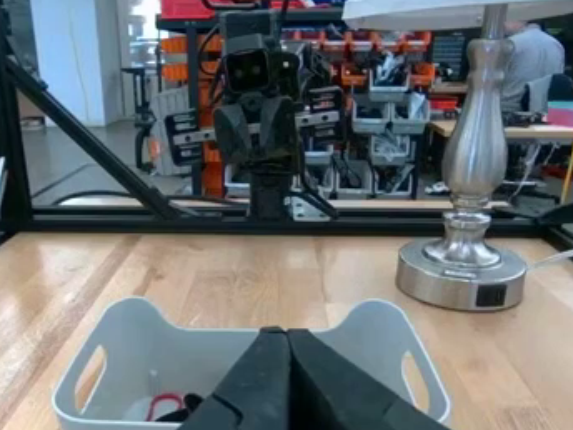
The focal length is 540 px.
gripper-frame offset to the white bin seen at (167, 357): left by 0.054 metres, then down by 0.136 metres, then forward by 0.221 metres
